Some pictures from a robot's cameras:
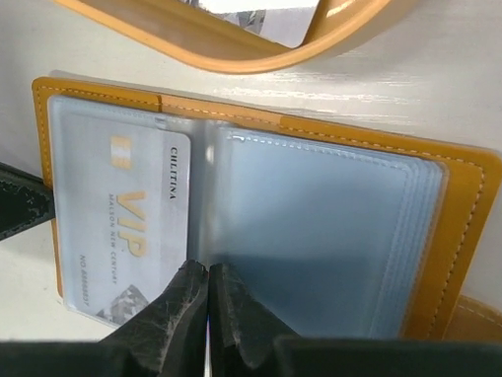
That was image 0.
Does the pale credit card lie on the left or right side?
left
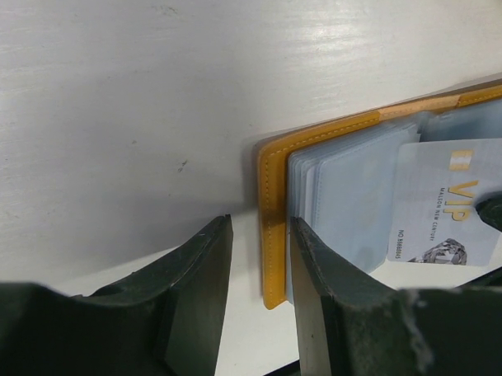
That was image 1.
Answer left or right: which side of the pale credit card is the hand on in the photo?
left
